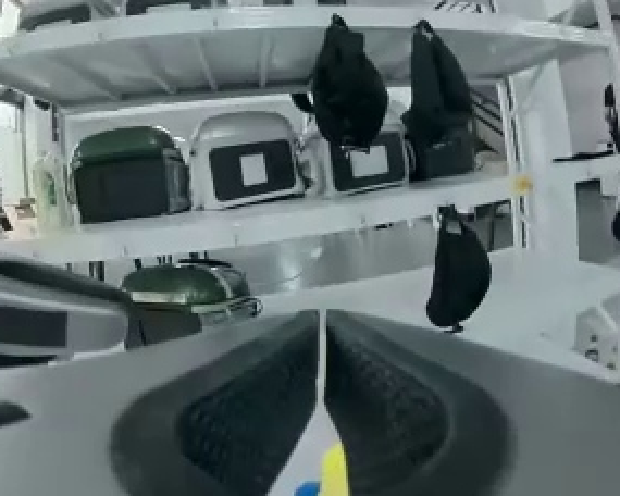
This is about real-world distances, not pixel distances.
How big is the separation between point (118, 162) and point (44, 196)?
8.98 inches

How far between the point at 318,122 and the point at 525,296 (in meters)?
0.90

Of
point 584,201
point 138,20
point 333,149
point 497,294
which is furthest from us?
point 584,201

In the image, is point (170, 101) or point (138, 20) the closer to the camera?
point (138, 20)

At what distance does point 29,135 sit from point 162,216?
17.609 ft

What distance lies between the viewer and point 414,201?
684mm

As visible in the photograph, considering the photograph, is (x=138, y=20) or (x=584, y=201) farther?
(x=584, y=201)

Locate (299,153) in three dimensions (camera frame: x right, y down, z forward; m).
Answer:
(-0.033, -0.271, 0.921)

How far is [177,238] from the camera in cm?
61.2

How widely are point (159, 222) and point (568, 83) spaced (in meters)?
5.40

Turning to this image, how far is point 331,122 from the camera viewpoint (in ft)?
1.98

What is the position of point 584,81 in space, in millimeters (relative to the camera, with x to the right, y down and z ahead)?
(3908, -2077, 3318)

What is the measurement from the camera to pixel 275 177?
906 mm

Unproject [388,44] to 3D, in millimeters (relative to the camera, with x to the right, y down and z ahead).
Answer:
(206, -518, 719)

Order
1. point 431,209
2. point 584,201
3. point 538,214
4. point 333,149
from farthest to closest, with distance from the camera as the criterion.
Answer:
1. point 584,201
2. point 538,214
3. point 333,149
4. point 431,209

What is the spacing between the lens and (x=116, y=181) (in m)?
0.79

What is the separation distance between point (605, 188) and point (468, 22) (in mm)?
4854

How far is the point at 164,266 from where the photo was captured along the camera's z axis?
2.759 ft

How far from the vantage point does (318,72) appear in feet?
1.85

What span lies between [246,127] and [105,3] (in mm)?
544

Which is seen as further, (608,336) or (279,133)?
(608,336)

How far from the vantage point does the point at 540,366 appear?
70 millimetres

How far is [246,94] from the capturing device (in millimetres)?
1105
